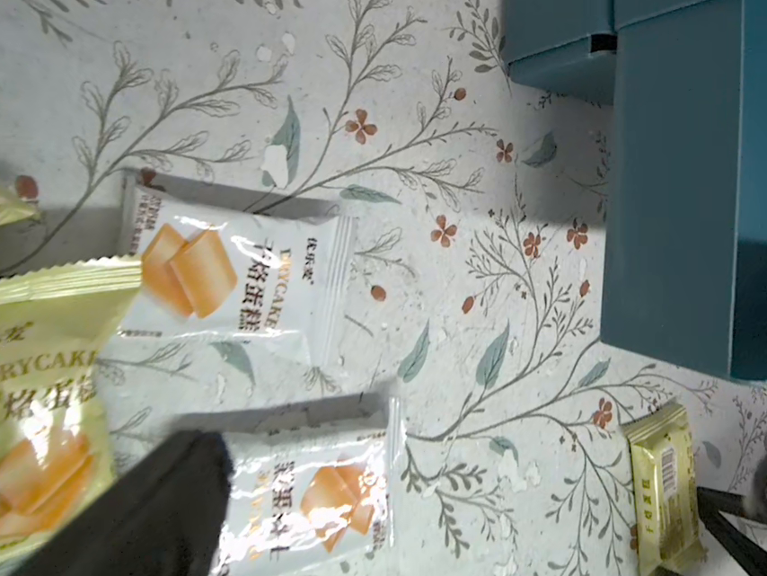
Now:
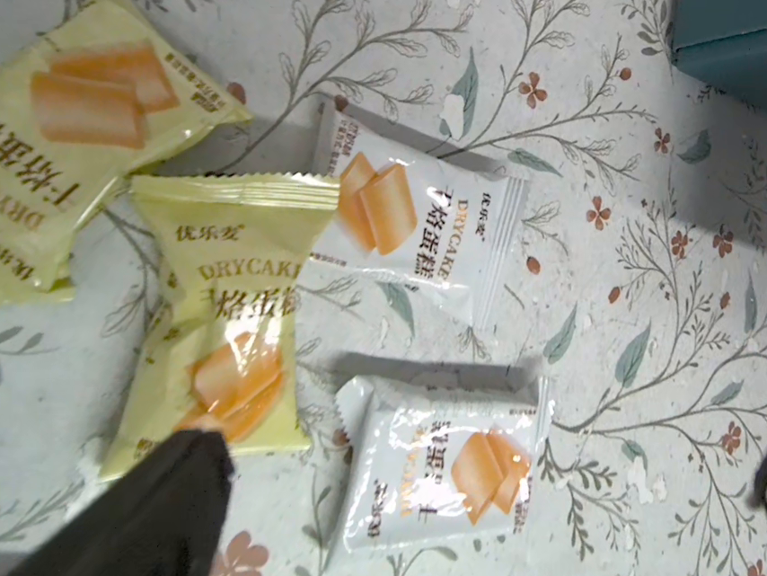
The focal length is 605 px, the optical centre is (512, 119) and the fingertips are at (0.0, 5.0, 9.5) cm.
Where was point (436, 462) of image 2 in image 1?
[283, 502]
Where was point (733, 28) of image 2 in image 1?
[549, 42]
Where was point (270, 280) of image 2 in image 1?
[62, 372]
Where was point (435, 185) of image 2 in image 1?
[252, 241]
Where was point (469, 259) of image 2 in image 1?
[298, 304]
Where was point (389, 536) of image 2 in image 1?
out of view
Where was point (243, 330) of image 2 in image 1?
[41, 424]
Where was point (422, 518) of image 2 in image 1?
[274, 558]
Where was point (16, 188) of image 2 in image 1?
out of view
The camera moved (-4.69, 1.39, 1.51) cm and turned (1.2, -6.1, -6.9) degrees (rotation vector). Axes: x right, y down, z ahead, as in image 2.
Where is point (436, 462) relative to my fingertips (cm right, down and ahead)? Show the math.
Match in image 1: (283, 502)
Lens distortion: small
With the camera's turn undone = (283, 502) rotated by (-1.2, 6.1, 6.9) degrees = (308, 479)
Parallax in x = 308 − 436 = -128 px
Pixels from centre = 308 − 512 = -204 px
Depth = (focal length × move right − pixels from centre × move ahead) / parallax = (605 × (-4.69) − (-204) × 1.51) / (-128) = (-2837.45 − (-308.04)) / (-128) = -2529.41 / (-128) = 19.8 cm
Right of the camera ≈ -2.5 cm
Down from the camera ≈ 10.5 cm
From the fingertips = (right, down, depth) − fingertips = (-2.5, 10.5, 19.8) − (0.0, 5.0, 9.5) = (-2.5, 5.5, 10.3) cm
Between the fingers? no
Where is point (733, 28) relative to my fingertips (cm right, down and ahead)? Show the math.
Match in image 1: (549, 42)
Lens distortion: small
With the camera's turn undone = (549, 42) rotated by (-1.2, 6.1, 6.9) degrees = (622, 63)
Parallax in x = 622 − 733 = -111 px
Pixels from centre = 622 − 512 = 110 px
Depth = (focal length × move right − pixels from centre × move ahead) / parallax = (605 × (-4.69) − 110 × 1.51) / (-111) = (-2837.45 − 166.1) / (-111) = -3003.55 / (-111) = 27.1 cm
Right of the camera ≈ 9.9 cm
Down from the camera ≈ -3.8 cm
From the fingertips = (right, down, depth) − fingertips = (9.9, -3.8, 27.1) − (0.0, 5.0, 9.5) = (9.9, -8.8, 17.6) cm
Between the fingers? no
